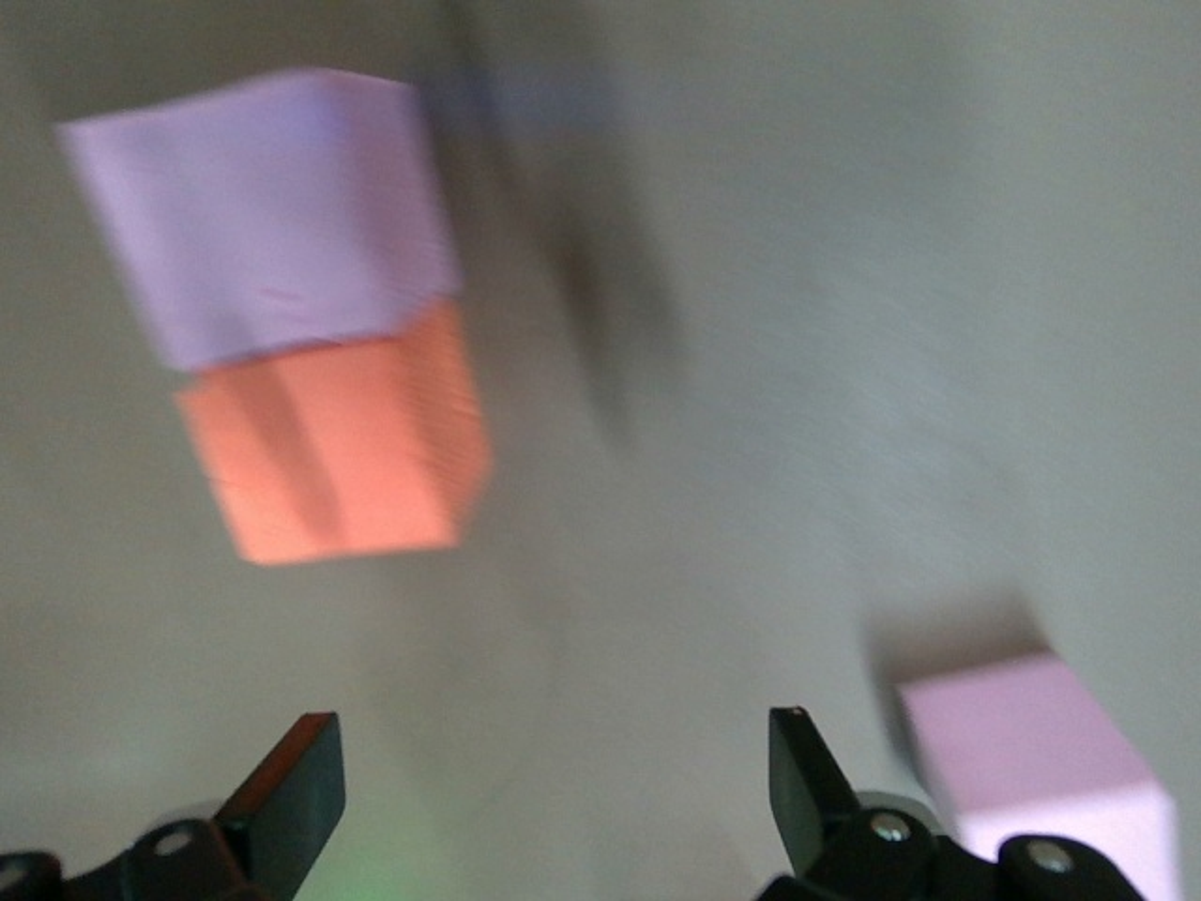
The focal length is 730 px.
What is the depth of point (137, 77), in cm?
21.8
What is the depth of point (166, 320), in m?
0.180
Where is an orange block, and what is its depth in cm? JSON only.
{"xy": [338, 451], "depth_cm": 19.1}
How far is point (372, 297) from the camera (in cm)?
17.7
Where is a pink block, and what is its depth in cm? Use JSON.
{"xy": [1027, 744], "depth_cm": 24.4}
